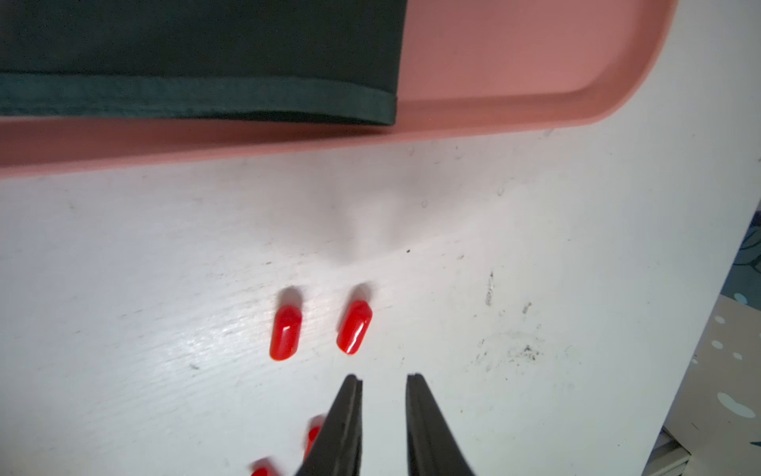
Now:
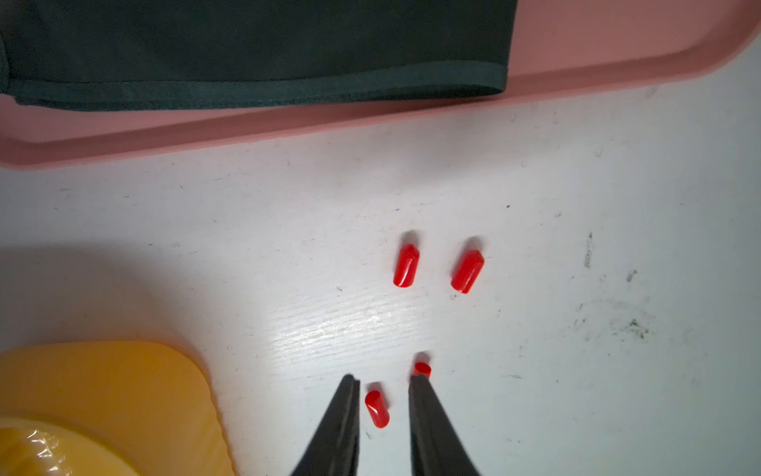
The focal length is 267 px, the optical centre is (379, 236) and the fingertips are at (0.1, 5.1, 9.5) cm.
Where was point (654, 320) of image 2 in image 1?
[544, 343]
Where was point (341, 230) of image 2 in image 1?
[185, 295]
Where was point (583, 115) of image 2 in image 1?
[485, 152]
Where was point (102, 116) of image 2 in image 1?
out of view
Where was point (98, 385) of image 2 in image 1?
out of view
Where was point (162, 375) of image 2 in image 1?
out of view
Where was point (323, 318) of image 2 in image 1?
[175, 405]
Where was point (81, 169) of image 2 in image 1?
out of view
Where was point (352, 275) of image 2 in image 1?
[210, 348]
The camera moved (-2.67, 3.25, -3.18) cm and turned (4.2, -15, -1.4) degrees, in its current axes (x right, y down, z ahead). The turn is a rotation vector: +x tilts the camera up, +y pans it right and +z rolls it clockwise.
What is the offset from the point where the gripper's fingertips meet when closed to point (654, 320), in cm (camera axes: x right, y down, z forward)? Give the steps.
Match in image 1: (544, 343)
Lens distortion: small
Without the rotation = (544, 343) rotated by (-4.2, 15, 1.4) degrees = (669, 403)
Shift in y = 403 - 320 = 83 px
Pixels from centre = 403 - 236 = 167 px
Depth = (focal length * move down - pixels from centre * move ahead) / shift = (267 * 3.25 - 167 * (-3.18)) / 83 = (867.75 - (-531.06)) / 83 = 1398.81 / 83 = 16.9 cm
Right of the camera ≈ 17.5 cm
Down from the camera ≈ 5.0 cm
From the fingertips = (right, down, depth) - fingertips = (17.5, 5.0, 16.9) - (0.1, 5.1, 9.5) = (17.4, -0.1, 7.4) cm
Between the fingers? no
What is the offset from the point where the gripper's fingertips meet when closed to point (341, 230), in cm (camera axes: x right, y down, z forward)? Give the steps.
Match in image 1: (185, 295)
Lens distortion: small
Without the rotation = (185, 295) rotated by (-4.2, 15, 1.4) degrees = (273, 303)
Shift in y = 303 - 230 = 73 px
Pixels from centre = 303 - 236 = 67 px
Depth = (focal length * move down - pixels from centre * move ahead) / shift = (267 * 3.25 - 67 * (-3.18)) / 73 = (867.75 - (-213.06)) / 73 = 1080.81 / 73 = 14.8 cm
Right of the camera = (x - centre x) * depth / focal length = (341 - 379) * 14.8 / 267 = -2.1 cm
Down from the camera = (y - centre y) * depth / focal length = (230 - 236) * 14.8 / 267 = -0.3 cm
From the fingertips = (right, down, depth) - fingertips = (-2.1, -0.3, 14.8) - (0.1, 5.1, 9.5) = (-2.2, -5.4, 5.3) cm
Between the fingers? no
